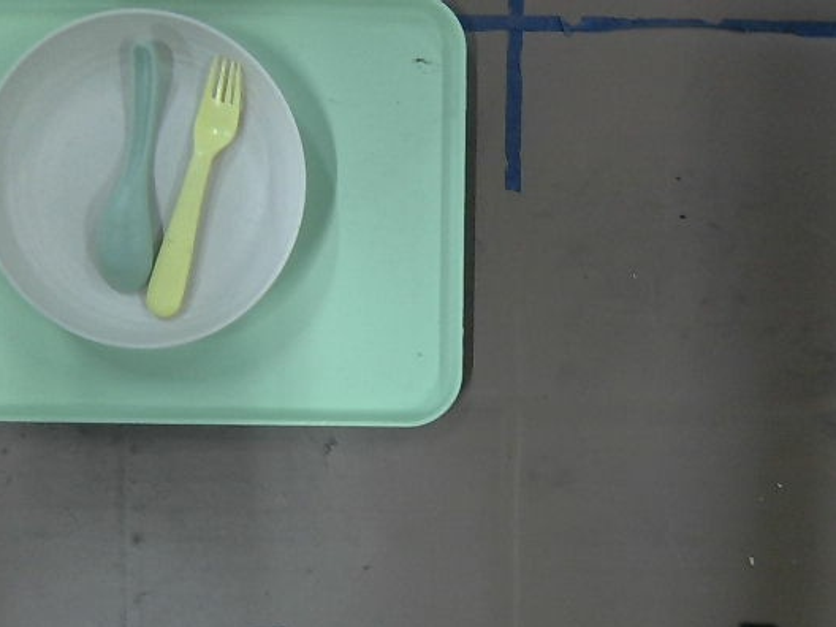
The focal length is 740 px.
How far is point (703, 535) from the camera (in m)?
0.474
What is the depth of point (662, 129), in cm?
46.1
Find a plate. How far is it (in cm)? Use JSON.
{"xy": [49, 151], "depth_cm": 45.2}
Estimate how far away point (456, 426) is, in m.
0.469
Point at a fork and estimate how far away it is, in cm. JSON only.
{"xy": [219, 111], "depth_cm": 44.6}
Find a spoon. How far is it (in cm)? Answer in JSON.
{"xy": [127, 228], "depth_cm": 45.1}
